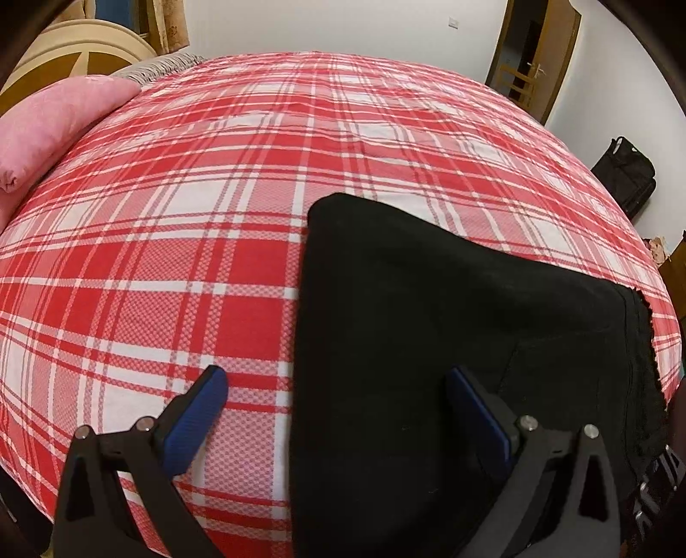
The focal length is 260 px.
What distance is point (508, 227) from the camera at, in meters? Its depth is about 0.198 meters.
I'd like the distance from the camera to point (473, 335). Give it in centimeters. 11.7 centimeters or so.
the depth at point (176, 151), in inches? Roughly 8.7 inches.
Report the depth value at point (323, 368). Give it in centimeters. Somewhere near 10.4 centimeters.
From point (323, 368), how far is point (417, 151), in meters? Approximately 0.268 meters.
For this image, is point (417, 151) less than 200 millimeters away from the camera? No
